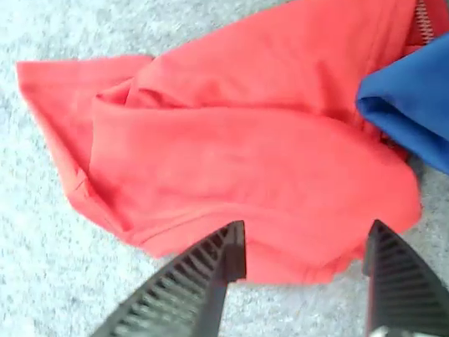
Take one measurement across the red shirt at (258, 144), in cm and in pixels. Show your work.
Physical size ≈ 17.1 cm
Opposite edges: (227, 25), (294, 282)
Size in pixels = √((294 - 227)² + (282 - 25)²) = 266 px
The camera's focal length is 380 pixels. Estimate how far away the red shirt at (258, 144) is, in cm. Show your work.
Depth = focal length · physical size / size in pixels = 380 · 17.1 / 266 = 24.4 cm
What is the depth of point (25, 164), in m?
0.29
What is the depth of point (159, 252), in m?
0.26
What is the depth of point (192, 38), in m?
0.25
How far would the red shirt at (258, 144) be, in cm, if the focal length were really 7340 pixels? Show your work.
Depth = focal length · physical size / size in pixels = 7340 · 17.1 / 266 = 471.9 cm
